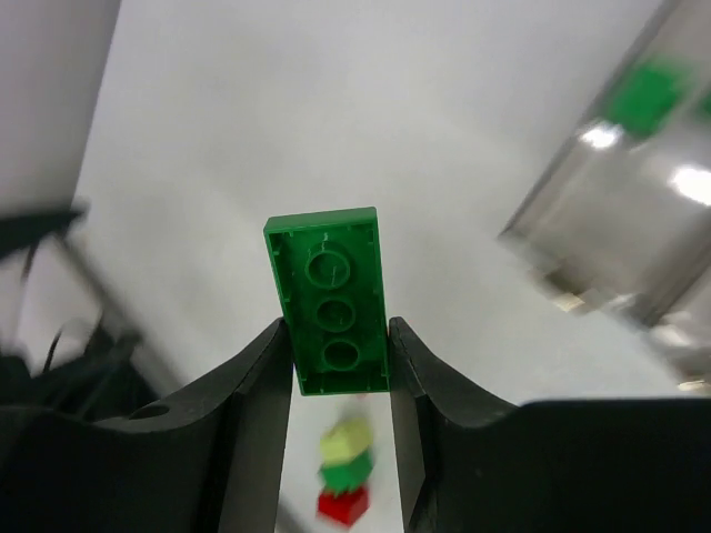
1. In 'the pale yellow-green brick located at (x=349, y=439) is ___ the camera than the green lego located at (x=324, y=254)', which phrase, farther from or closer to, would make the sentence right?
farther from
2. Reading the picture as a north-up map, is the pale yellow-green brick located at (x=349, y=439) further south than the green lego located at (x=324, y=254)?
yes
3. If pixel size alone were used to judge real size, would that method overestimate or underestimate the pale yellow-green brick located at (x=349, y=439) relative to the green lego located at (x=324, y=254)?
underestimate
